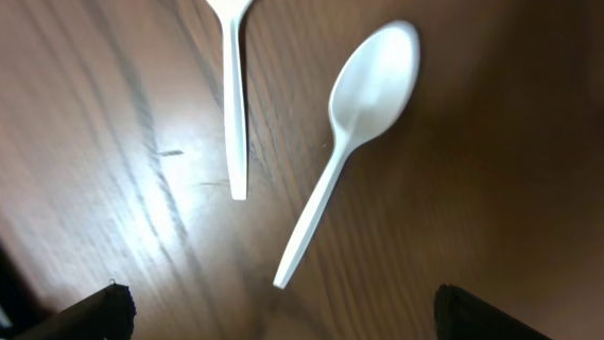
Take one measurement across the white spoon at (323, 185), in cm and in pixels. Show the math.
Real size ~ 17.2 cm
Endpoints: (274, 285), (405, 23)
Size in the image = sqrt((405 - 274)**2 + (285 - 23)**2) = 293 px
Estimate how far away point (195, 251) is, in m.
0.227
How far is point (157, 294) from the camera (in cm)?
24.0
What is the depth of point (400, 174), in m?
0.200
